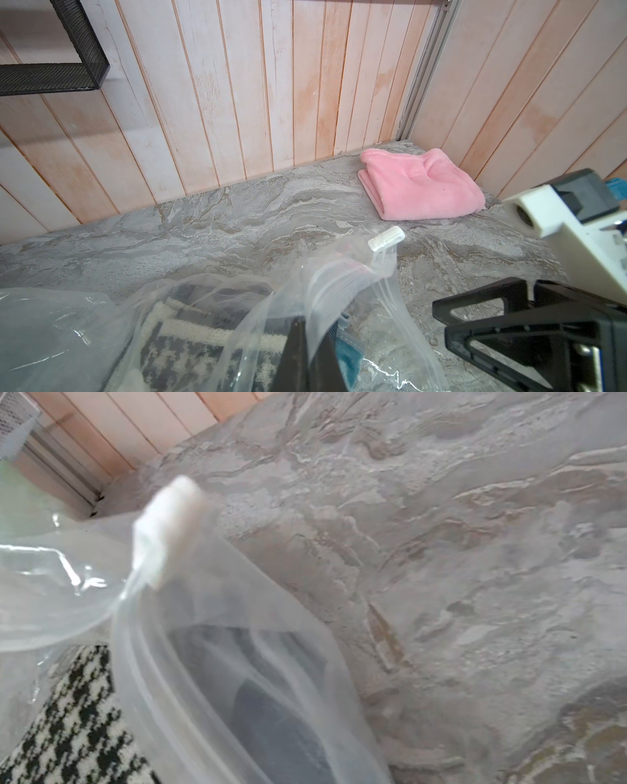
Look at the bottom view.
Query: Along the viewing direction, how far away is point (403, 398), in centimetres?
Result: It's 43.7 cm away.
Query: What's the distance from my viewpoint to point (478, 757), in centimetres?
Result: That's 24.5 cm.
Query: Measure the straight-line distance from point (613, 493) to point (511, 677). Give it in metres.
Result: They're about 0.095 m apart.
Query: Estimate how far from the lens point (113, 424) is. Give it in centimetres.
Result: Looks like 70.2 cm.
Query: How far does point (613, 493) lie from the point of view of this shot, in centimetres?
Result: Looks like 28.9 cm.
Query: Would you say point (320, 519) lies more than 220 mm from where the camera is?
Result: yes
